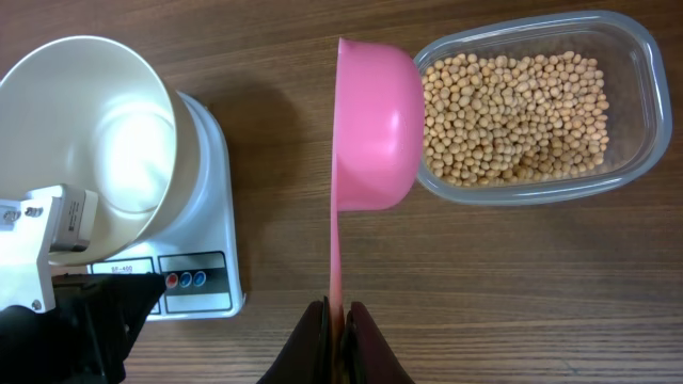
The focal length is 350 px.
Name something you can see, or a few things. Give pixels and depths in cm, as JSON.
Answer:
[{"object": "scale", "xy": [209, 208], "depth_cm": 31.0}]

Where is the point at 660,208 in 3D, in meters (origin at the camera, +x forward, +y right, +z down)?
(0.271, 0.255, 0.013)

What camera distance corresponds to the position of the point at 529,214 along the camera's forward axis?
287 millimetres

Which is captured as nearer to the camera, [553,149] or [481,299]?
[553,149]

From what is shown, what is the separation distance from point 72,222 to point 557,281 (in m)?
0.361

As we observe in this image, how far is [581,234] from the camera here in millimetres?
280

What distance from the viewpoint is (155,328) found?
1.115 feet

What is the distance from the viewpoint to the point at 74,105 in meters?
0.290

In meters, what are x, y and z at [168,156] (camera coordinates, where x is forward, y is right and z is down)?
(0.305, -0.150, -0.031)

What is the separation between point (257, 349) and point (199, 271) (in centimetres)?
9.1

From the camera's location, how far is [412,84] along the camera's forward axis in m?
0.108

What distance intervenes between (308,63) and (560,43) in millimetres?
205

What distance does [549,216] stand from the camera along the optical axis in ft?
0.934

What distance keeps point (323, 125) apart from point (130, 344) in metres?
0.231

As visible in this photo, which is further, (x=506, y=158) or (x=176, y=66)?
(x=176, y=66)

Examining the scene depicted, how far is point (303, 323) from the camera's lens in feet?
0.255

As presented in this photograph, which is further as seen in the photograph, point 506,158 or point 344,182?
point 506,158

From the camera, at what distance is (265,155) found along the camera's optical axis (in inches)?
13.00
